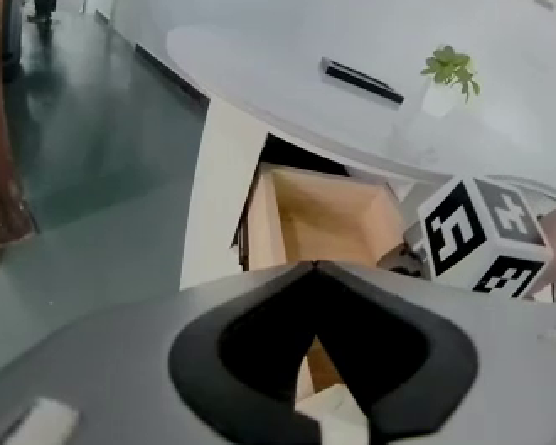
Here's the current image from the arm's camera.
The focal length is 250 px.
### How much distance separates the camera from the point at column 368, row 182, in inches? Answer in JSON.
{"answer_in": 15.3}

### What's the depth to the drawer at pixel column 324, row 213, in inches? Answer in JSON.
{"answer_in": 16.4}

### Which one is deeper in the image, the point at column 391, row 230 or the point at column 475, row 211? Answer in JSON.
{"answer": "point at column 391, row 230"}

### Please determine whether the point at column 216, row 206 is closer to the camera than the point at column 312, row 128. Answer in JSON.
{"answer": false}

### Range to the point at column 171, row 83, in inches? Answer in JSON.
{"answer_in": 75.4}

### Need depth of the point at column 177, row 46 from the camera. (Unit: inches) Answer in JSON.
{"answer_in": 8.7}

